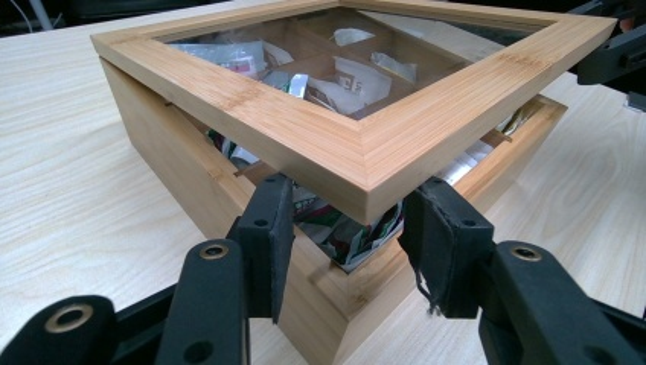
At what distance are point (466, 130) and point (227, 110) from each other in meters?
0.073

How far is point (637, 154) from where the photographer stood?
0.329 m

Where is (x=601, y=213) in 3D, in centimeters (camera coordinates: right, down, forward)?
(22.4, 2.5, 26.4)

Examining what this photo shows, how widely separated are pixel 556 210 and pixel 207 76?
10.75 inches

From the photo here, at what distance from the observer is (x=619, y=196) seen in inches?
11.04

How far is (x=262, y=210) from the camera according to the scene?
78mm

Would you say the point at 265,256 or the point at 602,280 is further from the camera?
the point at 602,280

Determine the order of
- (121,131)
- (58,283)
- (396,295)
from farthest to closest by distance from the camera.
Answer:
(121,131) > (58,283) > (396,295)

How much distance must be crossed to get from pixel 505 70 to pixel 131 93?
0.199m

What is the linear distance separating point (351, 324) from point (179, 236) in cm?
14.1

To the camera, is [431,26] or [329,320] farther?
[431,26]

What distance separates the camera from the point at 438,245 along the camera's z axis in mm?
79

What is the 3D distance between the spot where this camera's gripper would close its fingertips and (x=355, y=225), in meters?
0.026

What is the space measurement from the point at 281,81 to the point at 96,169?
0.516ft

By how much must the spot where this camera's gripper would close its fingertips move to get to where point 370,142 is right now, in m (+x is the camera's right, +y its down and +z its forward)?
(0.003, -0.018, -0.026)

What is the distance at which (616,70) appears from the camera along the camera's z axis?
0.639 ft

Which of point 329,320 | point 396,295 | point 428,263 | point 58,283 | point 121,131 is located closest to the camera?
point 428,263

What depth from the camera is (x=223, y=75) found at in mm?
144

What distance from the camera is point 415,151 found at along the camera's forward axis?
0.084m

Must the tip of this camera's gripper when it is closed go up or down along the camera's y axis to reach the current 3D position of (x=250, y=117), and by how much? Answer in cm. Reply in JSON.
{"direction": "up", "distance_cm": 2.7}

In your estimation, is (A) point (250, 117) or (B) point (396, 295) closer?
(A) point (250, 117)

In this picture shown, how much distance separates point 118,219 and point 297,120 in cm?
17.9

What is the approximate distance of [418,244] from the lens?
8.9 cm

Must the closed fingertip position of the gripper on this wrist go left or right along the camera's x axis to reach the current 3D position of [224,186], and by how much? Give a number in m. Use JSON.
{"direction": "left", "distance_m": 0.052}

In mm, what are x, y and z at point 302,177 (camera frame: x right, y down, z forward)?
(-6, -1, 90)

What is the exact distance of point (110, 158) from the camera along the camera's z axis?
9.99 inches

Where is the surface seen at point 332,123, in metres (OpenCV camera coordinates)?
(0.003, -0.017, 0.094)
